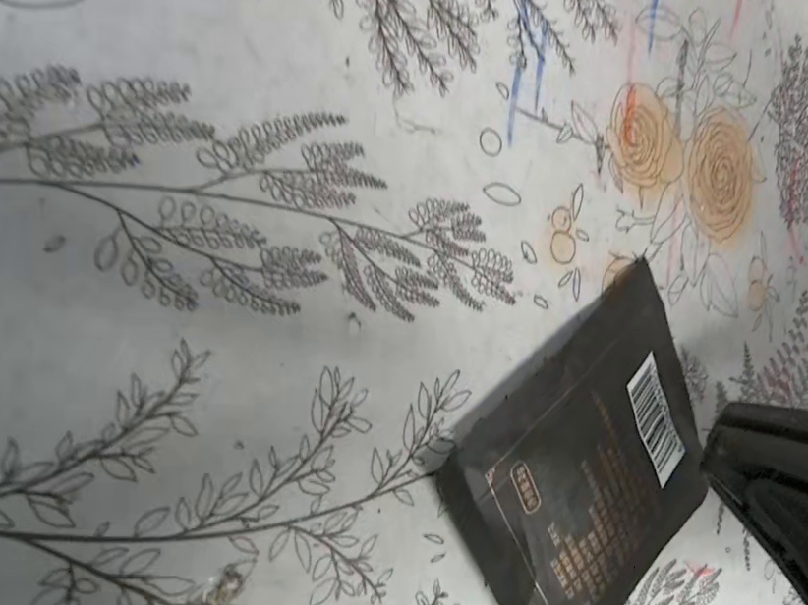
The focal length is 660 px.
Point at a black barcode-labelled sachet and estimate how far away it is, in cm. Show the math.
Location: (662, 440)
Edges: (638, 370), (672, 473)
Apparent size = sqrt((672 - 638)**2 + (473 - 370)**2) = 108 px
Real size ~ 3.3 cm
Depth = focal length * real size / apparent size = 660 * 3.3 / 108 = 20.2 cm
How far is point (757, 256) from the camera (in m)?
0.231
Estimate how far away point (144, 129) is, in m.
0.107
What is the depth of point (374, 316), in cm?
13.6
